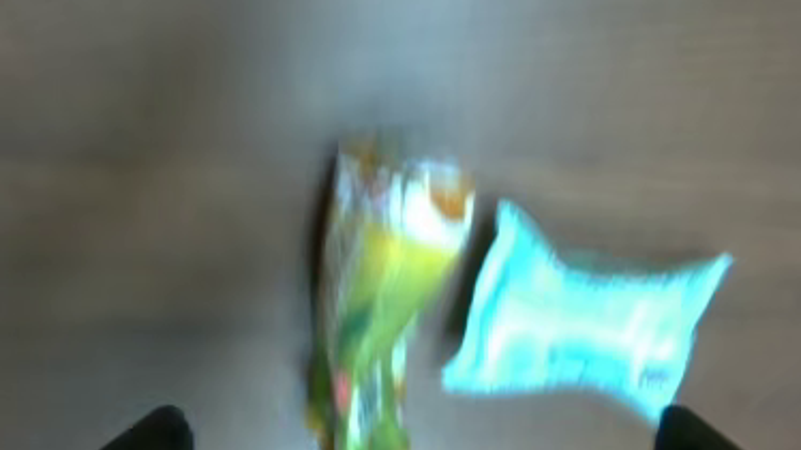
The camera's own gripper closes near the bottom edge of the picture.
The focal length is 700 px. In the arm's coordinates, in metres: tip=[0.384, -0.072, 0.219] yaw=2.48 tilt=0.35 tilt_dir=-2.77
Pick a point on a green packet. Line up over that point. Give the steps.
Green packet: pixel (399, 211)
Spot straight below the gripper: (316, 195)
Gap right in the image ≈ 0.028 m
Gap up in the image ≈ 0.002 m
Image right, in the arm's axes = (cos(yaw), sin(yaw)) = (cos(2.48), sin(2.48)) = (-0.789, 0.614)
Image up, in the arm's axes = (-sin(yaw), cos(yaw)) = (-0.614, -0.789)
Move = gap right × image right + gap up × image up = 0.028 × (-0.789, 0.614) + 0.002 × (-0.614, -0.789) = (-0.023, 0.016) m
New position = tip + move = (0.384, -0.072) + (-0.023, 0.016) = (0.361, -0.056) m
Distance to move = √((-0.023)² + 0.016²) = 0.028 m
Lined up before moving (within 0.02 m)? 0.028 ≥ 0.02, so no
